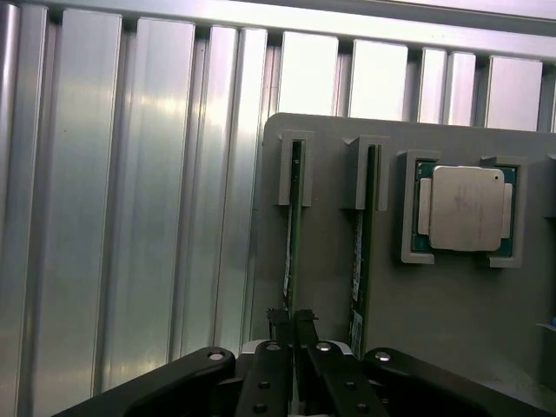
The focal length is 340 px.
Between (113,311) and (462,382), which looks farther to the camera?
(113,311)

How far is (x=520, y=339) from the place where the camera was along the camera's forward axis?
0.189m

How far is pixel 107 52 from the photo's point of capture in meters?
0.185

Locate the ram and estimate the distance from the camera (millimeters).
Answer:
(294, 217), 166 millimeters

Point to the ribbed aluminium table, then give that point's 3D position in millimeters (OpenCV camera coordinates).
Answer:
(131, 217), at (-80, 3, 188)

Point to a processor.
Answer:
(467, 208)

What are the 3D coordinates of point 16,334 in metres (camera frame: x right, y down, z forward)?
(-0.143, 0.067, 0.185)

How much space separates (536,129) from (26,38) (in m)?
0.290

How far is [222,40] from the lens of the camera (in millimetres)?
189

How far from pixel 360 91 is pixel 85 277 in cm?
18.4

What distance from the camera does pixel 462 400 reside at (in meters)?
0.076

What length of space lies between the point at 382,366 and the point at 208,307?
0.119 metres

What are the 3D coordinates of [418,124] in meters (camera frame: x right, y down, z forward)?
(0.077, -0.048, 0.186)

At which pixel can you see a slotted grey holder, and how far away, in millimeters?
(329, 260), 183 millimeters

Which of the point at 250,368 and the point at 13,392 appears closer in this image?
the point at 250,368

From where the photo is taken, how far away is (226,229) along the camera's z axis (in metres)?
0.190

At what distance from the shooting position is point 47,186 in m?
0.185

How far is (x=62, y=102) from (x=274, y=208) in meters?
0.130

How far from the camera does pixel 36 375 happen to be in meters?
0.187

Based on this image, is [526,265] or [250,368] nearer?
[250,368]

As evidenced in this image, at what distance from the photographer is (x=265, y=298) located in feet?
0.606
